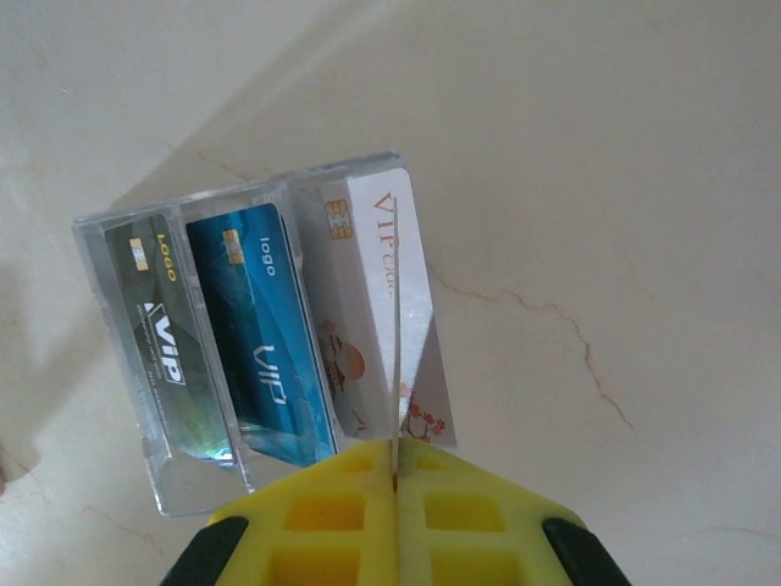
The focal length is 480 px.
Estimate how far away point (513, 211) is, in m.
0.196
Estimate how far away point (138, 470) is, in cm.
20.3
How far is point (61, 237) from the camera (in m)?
0.184
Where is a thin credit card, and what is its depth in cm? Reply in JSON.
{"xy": [245, 265], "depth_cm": 14.9}
